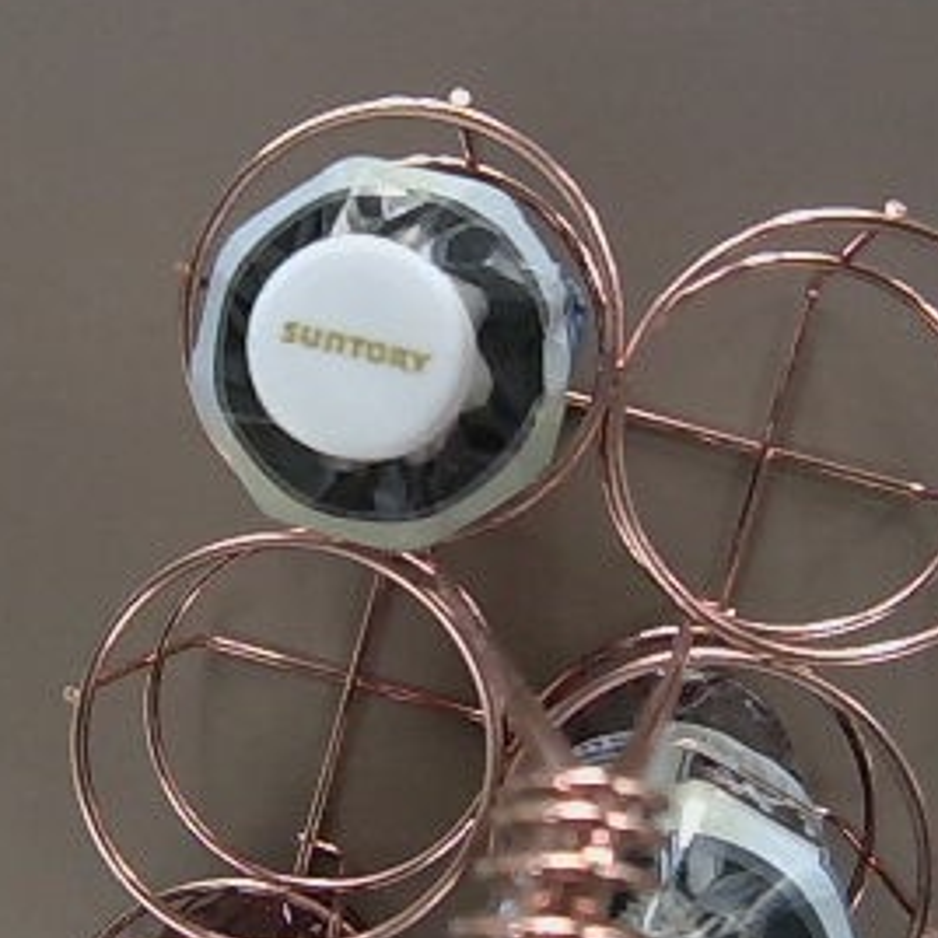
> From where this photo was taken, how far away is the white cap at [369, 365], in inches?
Approx. 8.9 in.
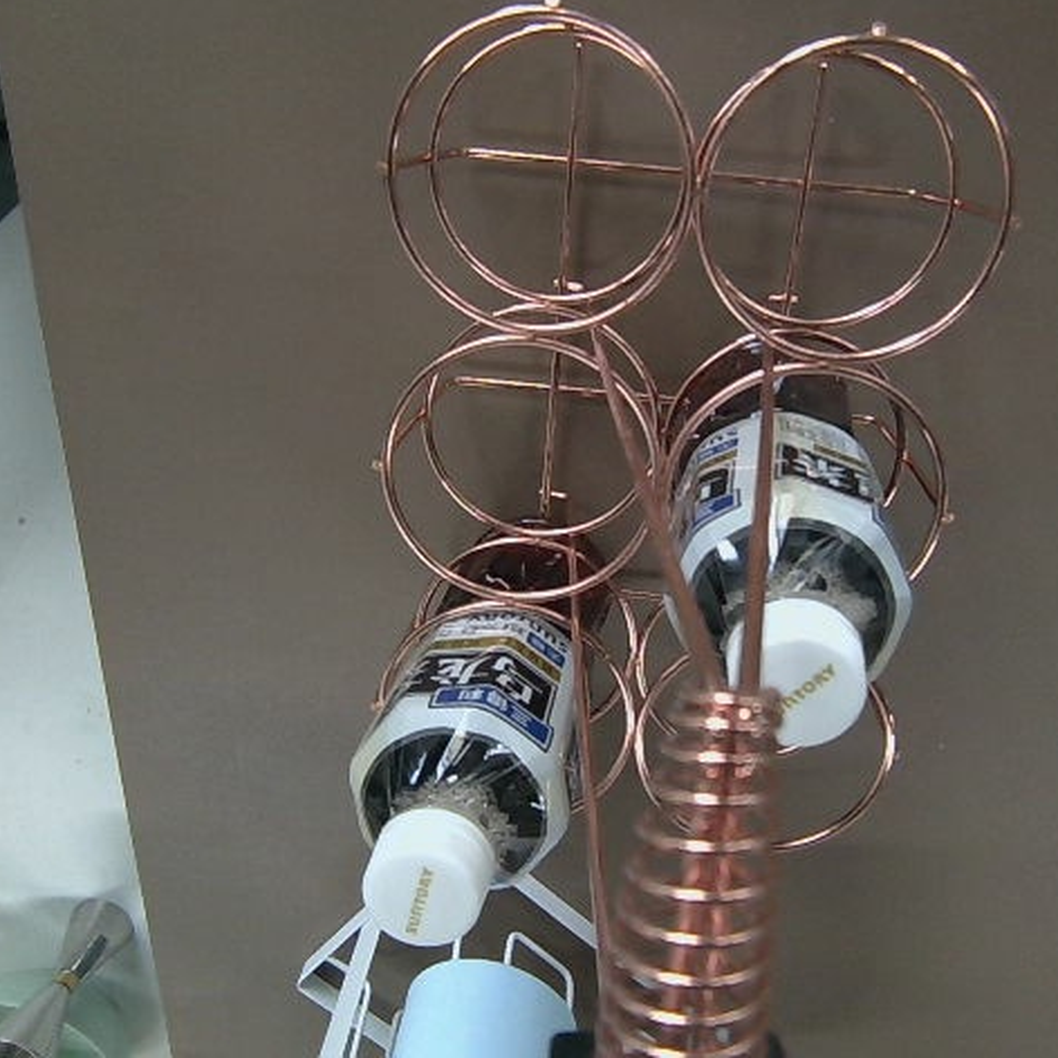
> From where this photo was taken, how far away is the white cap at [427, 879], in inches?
Approx. 11.0 in.
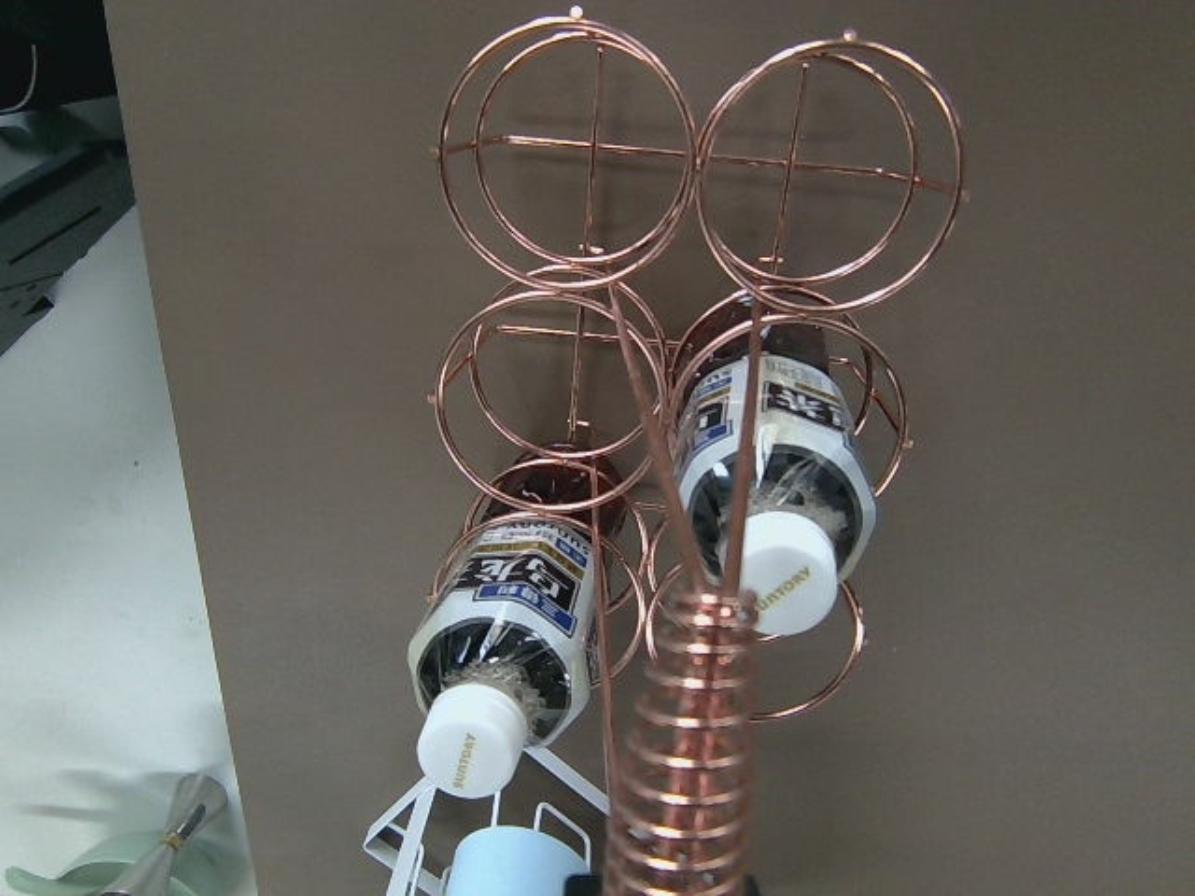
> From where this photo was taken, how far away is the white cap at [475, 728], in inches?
Approx. 10.7 in.
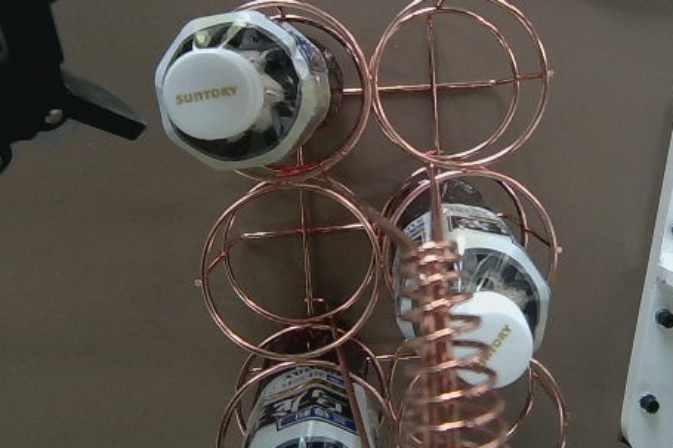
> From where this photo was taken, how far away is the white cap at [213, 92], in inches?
Approx. 9.2 in.
